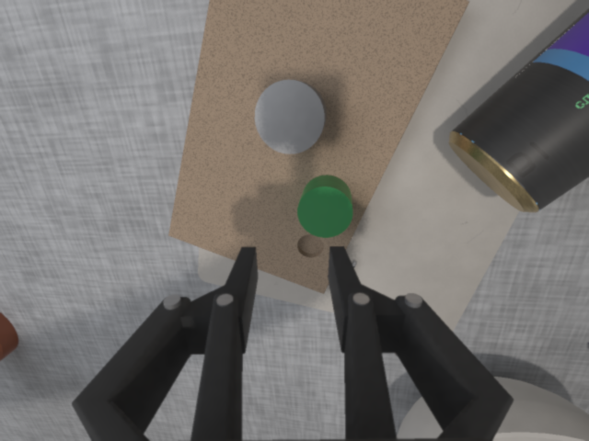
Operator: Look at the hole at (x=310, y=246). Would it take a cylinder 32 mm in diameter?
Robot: No
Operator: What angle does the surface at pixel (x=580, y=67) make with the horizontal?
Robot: 47 degrees
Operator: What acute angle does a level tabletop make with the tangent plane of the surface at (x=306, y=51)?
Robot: 0 degrees
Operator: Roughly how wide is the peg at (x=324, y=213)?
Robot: 36 mm
